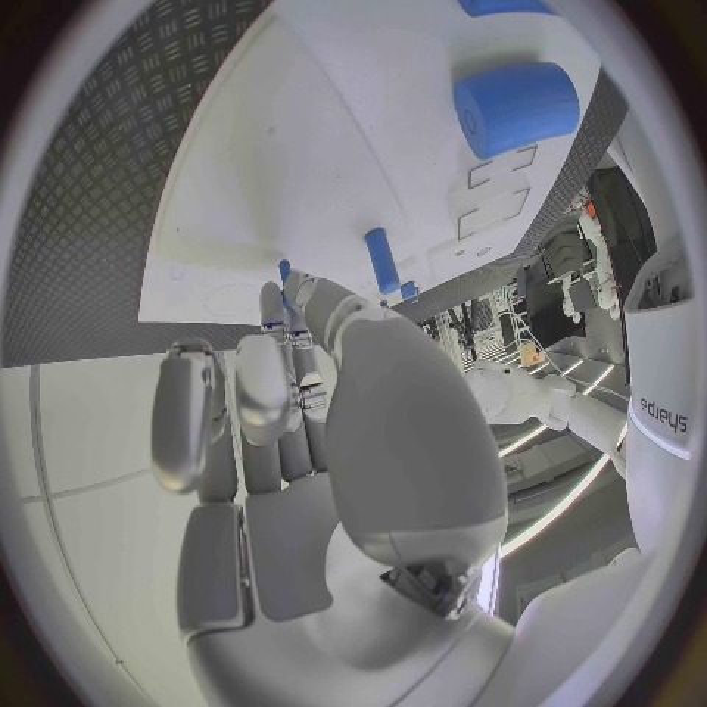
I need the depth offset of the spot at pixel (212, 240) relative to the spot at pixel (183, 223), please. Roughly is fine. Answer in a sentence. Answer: The spot at pixel (212, 240) sits 0.02 metres further back.
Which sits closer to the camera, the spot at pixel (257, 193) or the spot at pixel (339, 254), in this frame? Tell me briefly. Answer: The spot at pixel (257, 193), I think.
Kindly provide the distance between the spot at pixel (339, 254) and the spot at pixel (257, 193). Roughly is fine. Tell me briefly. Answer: Roughly 0.09 metres.
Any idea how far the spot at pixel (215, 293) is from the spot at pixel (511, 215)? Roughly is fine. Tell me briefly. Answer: 0.32 metres
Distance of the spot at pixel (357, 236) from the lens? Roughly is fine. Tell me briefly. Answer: Roughly 0.16 metres.
